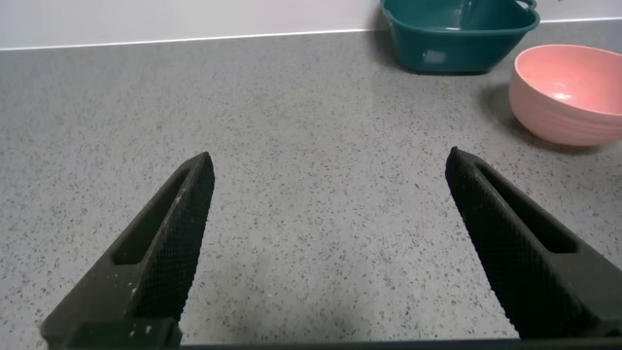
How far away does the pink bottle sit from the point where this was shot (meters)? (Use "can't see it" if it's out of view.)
can't see it
